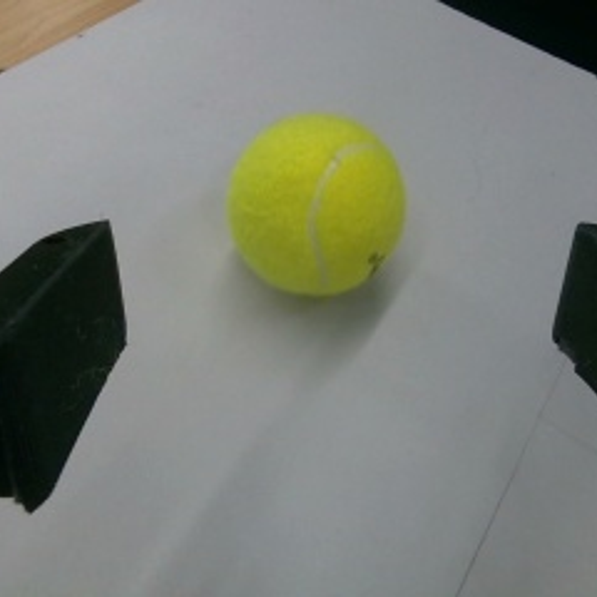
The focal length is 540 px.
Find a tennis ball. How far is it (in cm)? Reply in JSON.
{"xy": [314, 205], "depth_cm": 17.5}
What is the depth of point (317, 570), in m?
0.165
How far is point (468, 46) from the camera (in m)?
0.346
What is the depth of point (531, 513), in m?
0.183
